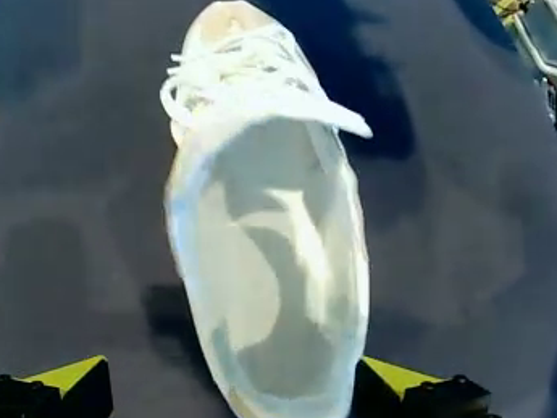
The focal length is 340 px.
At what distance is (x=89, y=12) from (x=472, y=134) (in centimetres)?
39.9

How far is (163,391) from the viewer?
216 mm

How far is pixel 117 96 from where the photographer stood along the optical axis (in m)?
0.257

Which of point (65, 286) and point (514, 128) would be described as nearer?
point (65, 286)

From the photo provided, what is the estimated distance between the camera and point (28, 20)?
26.8 centimetres

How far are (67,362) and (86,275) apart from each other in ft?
0.245

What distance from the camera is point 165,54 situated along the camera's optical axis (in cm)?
26.9

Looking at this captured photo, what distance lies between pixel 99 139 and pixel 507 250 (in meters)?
0.373

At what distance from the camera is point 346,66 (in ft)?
0.925

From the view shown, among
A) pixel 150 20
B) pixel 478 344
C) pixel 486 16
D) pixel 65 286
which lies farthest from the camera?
pixel 486 16

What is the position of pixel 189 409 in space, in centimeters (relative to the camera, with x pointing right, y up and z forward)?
(-6.2, -14.8, 21.5)

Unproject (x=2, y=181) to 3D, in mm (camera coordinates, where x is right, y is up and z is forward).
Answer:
(-245, 30, 232)

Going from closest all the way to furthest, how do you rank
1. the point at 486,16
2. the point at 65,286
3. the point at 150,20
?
the point at 65,286, the point at 150,20, the point at 486,16

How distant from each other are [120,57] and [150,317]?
0.749 feet

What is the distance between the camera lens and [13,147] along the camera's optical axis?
239mm

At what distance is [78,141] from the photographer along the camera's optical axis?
24.6 cm

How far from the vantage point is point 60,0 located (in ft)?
0.903

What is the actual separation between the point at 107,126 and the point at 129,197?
0.221 feet

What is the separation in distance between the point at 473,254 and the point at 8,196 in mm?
409

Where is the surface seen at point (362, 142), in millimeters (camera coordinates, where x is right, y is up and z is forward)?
(69, 54, 268)

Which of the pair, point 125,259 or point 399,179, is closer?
point 125,259

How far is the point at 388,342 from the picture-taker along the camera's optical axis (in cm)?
23.9
